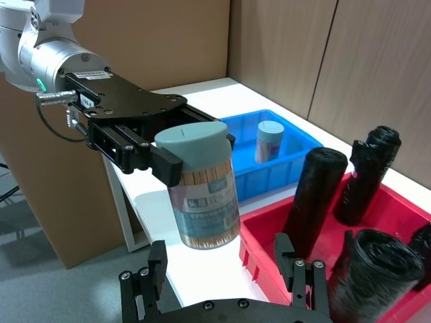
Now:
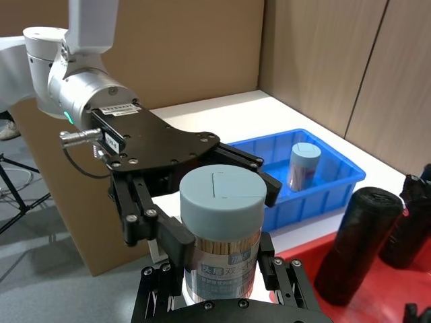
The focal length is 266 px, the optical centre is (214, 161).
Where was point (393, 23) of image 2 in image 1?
[345, 12]
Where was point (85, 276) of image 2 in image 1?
[58, 270]
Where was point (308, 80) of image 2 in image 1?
[273, 66]
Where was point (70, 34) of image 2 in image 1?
[40, 1]
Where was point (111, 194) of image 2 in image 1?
[91, 142]
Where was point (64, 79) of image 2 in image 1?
[35, 47]
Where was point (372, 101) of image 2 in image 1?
[329, 84]
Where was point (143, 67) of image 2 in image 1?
[112, 53]
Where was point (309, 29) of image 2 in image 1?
[273, 17]
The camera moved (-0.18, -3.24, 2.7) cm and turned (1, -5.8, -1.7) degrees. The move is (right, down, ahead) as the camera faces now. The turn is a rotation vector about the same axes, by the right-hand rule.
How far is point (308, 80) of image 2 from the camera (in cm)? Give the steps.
In image 1: (273, 66)
Lens distortion: small
With the camera's turn undone = (273, 66) rotated by (-1, 5.8, 1.7) degrees = (304, 71)
Shift in y = 71 − 80 = -9 px, too small to triangulate
Depth ≈ 71.5 cm
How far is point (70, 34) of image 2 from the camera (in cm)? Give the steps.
In image 1: (40, 1)
Lens distortion: small
With the camera's turn undone = (40, 1) rotated by (-1, 5.8, 1.7) degrees = (82, 12)
Shift in y = 12 − 34 = -22 px
Pixels from centre = 12 − 161 = -149 px
Depth = (focal length × move down − pixels from centre × move ahead) ÷ shift = (266 × (-3.24) − (-149) × 2.7) ÷ (-22) = (-861.84 − (-402.3)) ÷ (-22) = -459.54 ÷ (-22) = 20.9 cm
